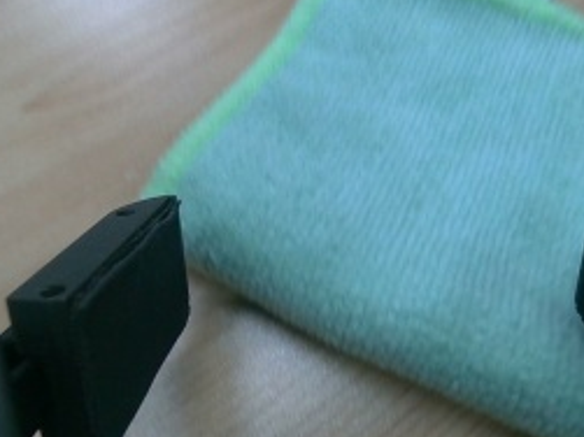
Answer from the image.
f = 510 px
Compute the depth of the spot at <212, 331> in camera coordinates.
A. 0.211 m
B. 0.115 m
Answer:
B. 0.115 m
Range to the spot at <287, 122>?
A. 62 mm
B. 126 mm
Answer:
B. 126 mm
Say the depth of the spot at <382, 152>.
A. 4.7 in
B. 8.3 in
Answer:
A. 4.7 in
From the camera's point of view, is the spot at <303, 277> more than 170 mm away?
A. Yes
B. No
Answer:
B. No
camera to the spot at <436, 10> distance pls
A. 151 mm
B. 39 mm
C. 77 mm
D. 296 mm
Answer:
A. 151 mm
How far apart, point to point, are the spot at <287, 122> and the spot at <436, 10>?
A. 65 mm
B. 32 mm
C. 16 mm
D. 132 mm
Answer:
A. 65 mm
